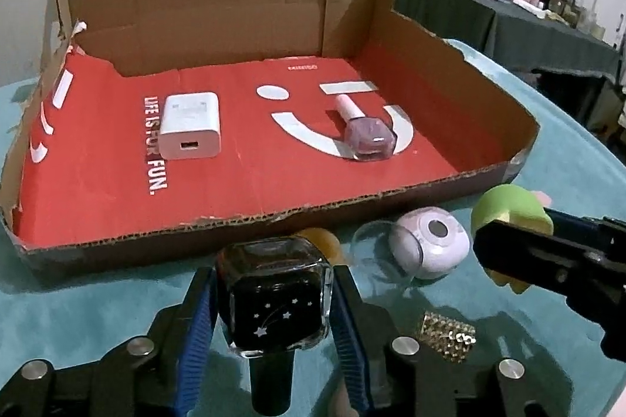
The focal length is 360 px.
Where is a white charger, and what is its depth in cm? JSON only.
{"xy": [190, 123], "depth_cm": 25.5}
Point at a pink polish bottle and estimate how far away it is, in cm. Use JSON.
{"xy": [369, 136], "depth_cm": 26.9}
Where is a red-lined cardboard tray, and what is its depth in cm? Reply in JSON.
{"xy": [274, 28], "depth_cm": 38.1}
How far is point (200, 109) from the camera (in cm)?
27.0
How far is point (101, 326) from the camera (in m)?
0.164
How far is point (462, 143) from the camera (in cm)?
29.0
